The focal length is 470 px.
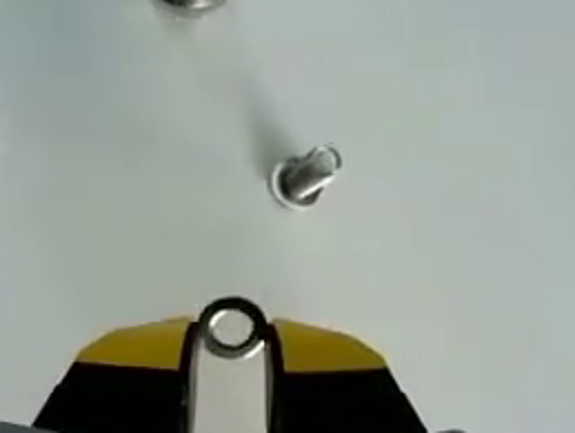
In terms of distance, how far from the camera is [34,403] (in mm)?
168

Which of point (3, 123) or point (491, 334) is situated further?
point (491, 334)

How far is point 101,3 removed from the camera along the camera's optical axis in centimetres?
18.0

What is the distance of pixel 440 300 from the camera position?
0.190 m

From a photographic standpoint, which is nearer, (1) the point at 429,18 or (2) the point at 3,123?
(2) the point at 3,123

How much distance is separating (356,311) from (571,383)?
12.8 centimetres

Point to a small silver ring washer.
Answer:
(234,329)

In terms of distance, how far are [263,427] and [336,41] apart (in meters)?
0.163

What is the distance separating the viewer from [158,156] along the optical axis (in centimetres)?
18.0

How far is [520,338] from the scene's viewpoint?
0.195 m

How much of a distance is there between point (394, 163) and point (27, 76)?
161mm

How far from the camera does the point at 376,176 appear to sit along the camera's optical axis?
19.0 cm

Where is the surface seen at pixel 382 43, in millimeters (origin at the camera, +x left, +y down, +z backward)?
(-43, -73, -194)

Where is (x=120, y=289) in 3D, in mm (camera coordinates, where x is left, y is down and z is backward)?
(64, 30, -176)

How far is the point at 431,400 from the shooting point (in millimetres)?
188

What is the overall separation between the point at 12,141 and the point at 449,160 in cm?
18.7

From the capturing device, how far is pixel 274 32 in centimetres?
18.8
